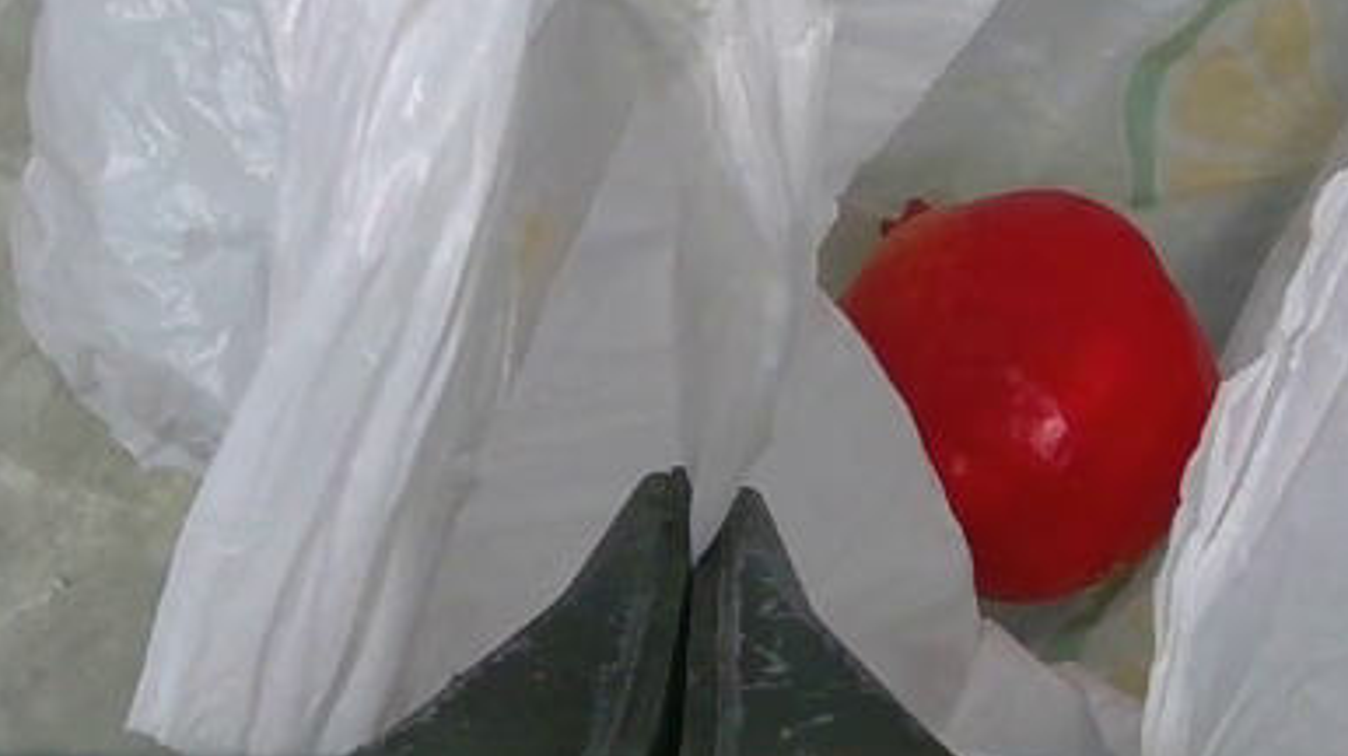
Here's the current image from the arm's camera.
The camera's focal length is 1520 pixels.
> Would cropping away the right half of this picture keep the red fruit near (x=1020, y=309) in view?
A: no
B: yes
A
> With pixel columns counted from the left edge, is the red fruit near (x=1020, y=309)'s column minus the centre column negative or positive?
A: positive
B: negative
A
